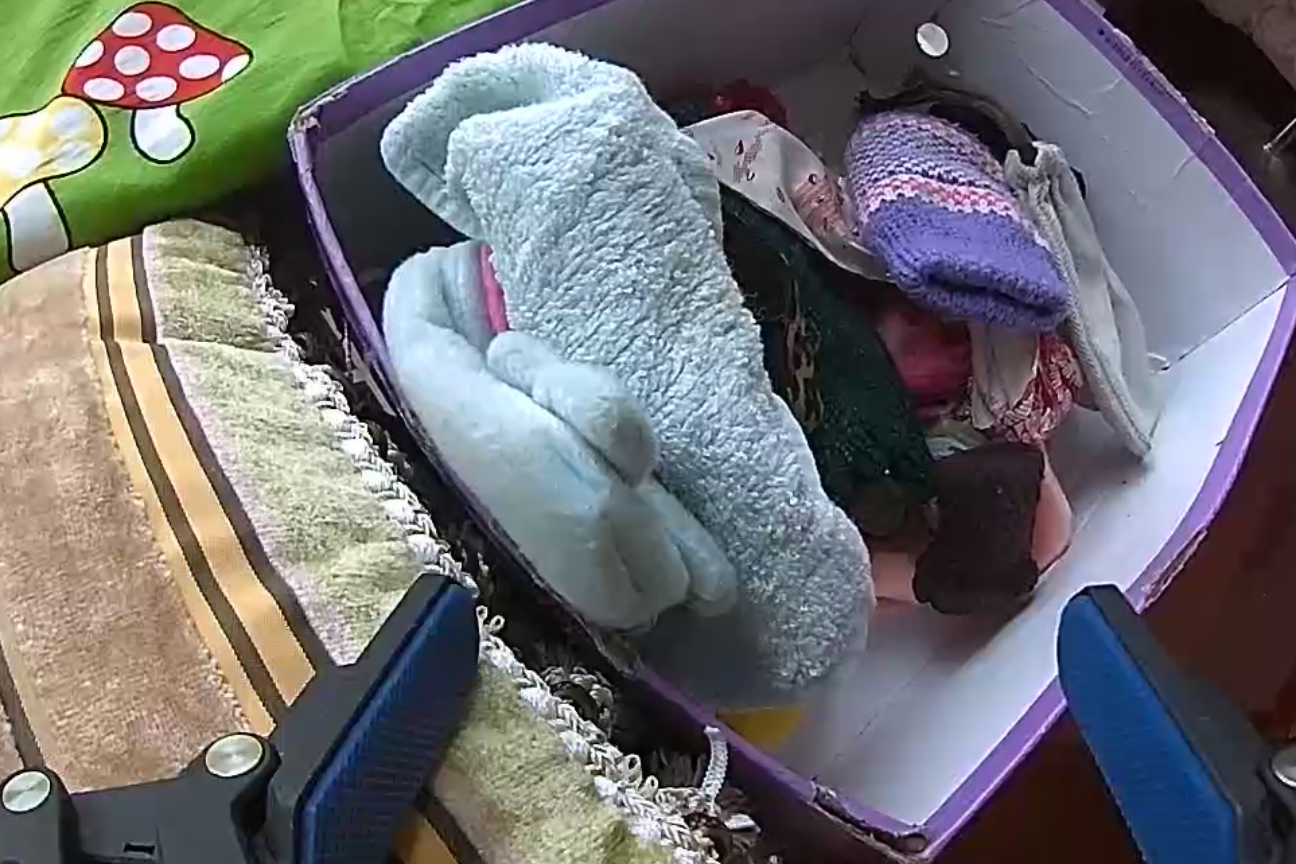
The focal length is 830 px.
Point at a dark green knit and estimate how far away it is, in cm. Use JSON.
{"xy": [828, 361], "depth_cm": 26.5}
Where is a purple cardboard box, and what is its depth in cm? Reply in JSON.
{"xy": [813, 10], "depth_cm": 35.3}
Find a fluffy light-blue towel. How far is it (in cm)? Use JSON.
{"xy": [551, 155], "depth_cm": 15.5}
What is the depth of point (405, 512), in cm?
13.3
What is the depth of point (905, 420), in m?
0.275
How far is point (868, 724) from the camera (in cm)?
27.2
